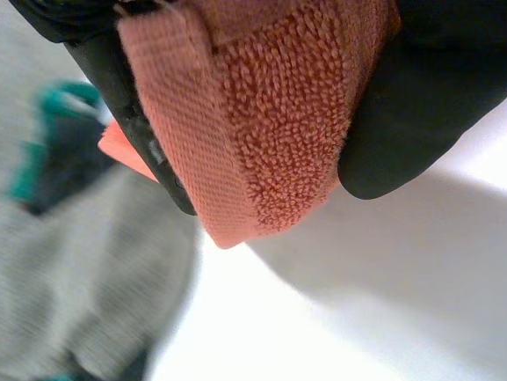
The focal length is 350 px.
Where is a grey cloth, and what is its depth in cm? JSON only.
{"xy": [95, 274], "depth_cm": 25.0}
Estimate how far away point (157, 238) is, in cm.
27.4
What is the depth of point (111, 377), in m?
0.24
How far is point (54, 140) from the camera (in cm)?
37.9
